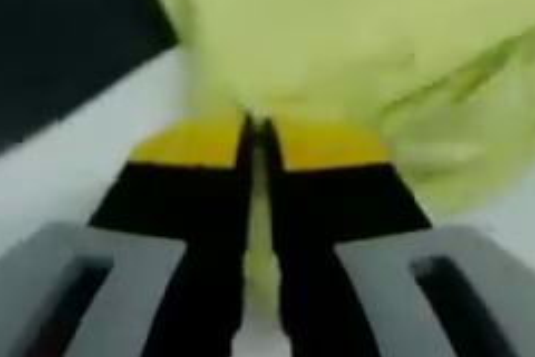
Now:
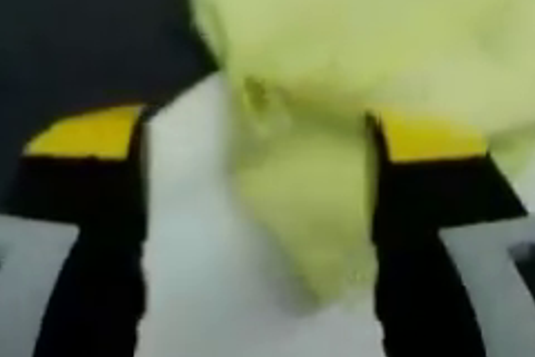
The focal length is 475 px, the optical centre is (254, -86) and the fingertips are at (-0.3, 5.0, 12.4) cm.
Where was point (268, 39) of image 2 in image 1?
[240, 11]
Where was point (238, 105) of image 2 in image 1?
[197, 91]
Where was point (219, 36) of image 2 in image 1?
[181, 4]
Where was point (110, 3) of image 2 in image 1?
out of view
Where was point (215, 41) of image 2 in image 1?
[175, 9]
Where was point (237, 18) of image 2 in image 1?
out of view
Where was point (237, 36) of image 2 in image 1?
[204, 6]
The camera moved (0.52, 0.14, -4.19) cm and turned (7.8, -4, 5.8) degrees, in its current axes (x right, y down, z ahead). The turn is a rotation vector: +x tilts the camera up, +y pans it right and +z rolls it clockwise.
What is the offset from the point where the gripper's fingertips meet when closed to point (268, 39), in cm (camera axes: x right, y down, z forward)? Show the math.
Same point in image 1: (240, 11)
Lens distortion: small
Corrected for the turn = (240, 11) rotated by (-7.8, 4, -5.8) degrees = (287, 80)
Parallax in y = 80 - 39 = 41 px
Pixels from centre = 80 - (-86) = 166 px
Depth = (focal length · move down - pixels from centre · move ahead) / parallax = (475 · 0.14 - 166 · (-4.19)) / 41 = (66.5 - (-695.54)) / 41 = 762.04 / 41 = 18.6 cm
Right of the camera = (x - centre x) · depth / focal length = (268 - 254) · 18.6 / 475 = 0.5 cm
Down from the camera = (y - centre y) · depth / focal length = (39 - (-86)) · 18.6 / 475 = 4.9 cm
From the fingertips = (right, down, depth) - fingertips = (0.5, 4.9, 18.6) - (-0.3, 5.0, 12.4) = (0.8, -0.1, 6.2) cm
Between the fingers? no
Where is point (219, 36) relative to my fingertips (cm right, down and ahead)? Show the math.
Same point in image 1: (181, 4)
Lens distortion: small
Corrected for the turn = (181, 4) rotated by (-7.8, 4, -5.8) degrees = (226, 78)
Parallax in y = 78 - 36 = 42 px
Pixels from centre = 78 - (-86) = 164 px
Depth = (focal length · move down - pixels from centre · move ahead) / parallax = (475 · 0.14 - 164 · (-4.19)) / 42 = (66.5 - (-687.16)) / 42 = 753.66 / 42 = 17.9 cm
Right of the camera = (x - centre x) · depth / focal length = (219 - 254) · 17.9 / 475 = -1.3 cm
Down from the camera = (y - centre y) · depth / focal length = (36 - (-86)) · 17.9 / 475 = 4.6 cm
From the fingertips = (right, down, depth) - fingertips = (-1.3, 4.6, 17.9) - (-0.3, 5.0, 12.4) = (-1.0, -0.4, 5.5) cm
Between the fingers? no
